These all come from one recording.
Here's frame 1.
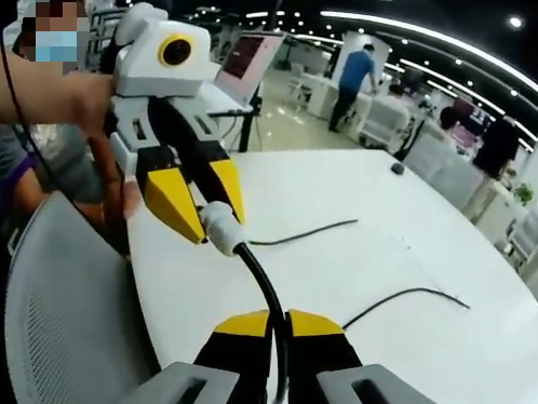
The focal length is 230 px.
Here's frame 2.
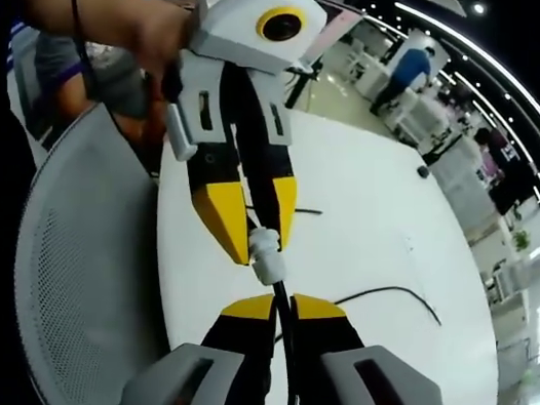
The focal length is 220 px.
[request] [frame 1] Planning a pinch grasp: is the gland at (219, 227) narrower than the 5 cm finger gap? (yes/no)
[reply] Yes.
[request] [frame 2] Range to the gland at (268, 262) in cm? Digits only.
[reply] 11.5
